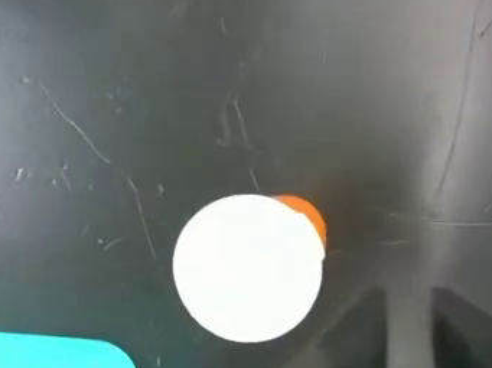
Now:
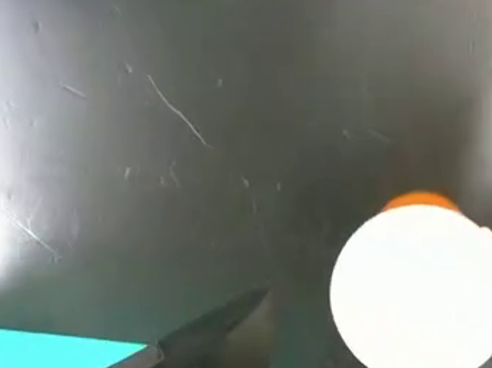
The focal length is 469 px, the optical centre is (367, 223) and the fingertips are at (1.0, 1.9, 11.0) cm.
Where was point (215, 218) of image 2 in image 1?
[103, 217]
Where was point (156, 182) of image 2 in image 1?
[48, 183]
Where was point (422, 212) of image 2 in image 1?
[246, 200]
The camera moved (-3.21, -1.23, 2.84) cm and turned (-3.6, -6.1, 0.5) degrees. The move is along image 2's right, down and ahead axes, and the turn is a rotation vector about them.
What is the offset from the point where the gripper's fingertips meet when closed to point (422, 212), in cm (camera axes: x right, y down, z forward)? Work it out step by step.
In image 1: (246, 200)
Lens distortion: small
With the camera's turn undone = (246, 200) rotated by (3.6, 6.1, -0.5) degrees = (297, 172)
Parallax in x = 297 - 422 = -125 px
Pixels from centre = 297 - 367 = -70 px
Depth = (focal length · move right - pixels from centre · move ahead) / parallax = (469 · (-3.21) - (-70) · 2.84) / (-125) = (-1505.49 - (-198.8)) / (-125) = -1306.69 / (-125) = 10.5 cm
Right of the camera = (x - centre x) · depth / focal length = (422 - 367) · 10.5 / 469 = 1.2 cm
Down from the camera = (y - centre y) · depth / focal length = (212 - 223) · 10.5 / 469 = -0.2 cm
From the fingertips = (right, down, depth) - fingertips = (1.2, -0.2, 10.5) - (1.0, 1.9, 11.0) = (0.2, -2.1, -0.5) cm
Is that point where the fingertips would close? no
